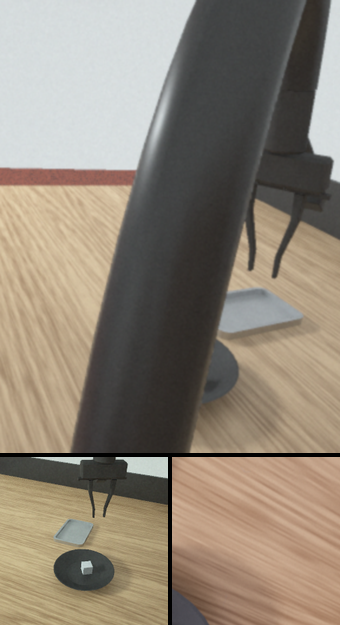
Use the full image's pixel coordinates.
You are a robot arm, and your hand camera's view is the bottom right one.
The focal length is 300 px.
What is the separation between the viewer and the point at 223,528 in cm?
22.4

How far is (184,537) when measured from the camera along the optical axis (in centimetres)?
22.2

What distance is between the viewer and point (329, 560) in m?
0.251

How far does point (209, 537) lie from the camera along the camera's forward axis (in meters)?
0.226

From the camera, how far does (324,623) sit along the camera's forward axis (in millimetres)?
279
